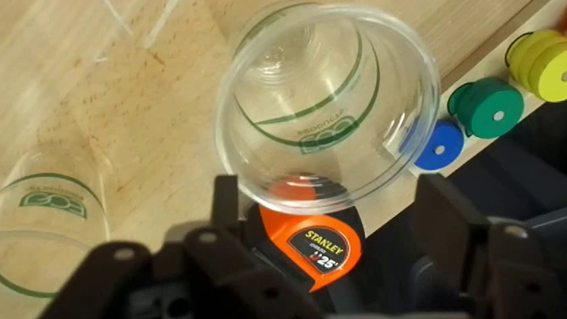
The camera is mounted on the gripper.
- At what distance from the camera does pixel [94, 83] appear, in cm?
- Approximately 28.7 cm.
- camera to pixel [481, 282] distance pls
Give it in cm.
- Approximately 13.2 cm.
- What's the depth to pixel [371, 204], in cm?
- Approximately 37.5 cm.
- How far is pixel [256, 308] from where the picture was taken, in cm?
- Approximately 8.6 cm.
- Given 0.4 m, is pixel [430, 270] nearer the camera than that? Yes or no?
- No.
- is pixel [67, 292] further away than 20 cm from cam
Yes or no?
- No.
